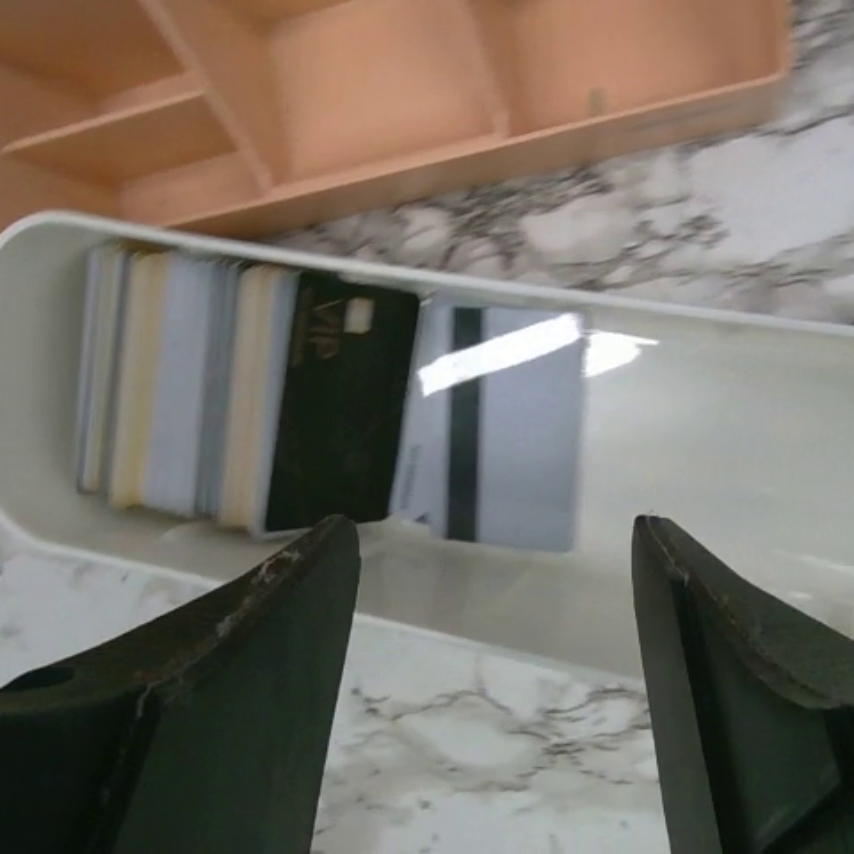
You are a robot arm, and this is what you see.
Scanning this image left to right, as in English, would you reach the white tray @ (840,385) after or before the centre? after
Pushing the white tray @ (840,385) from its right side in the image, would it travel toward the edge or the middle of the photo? the middle
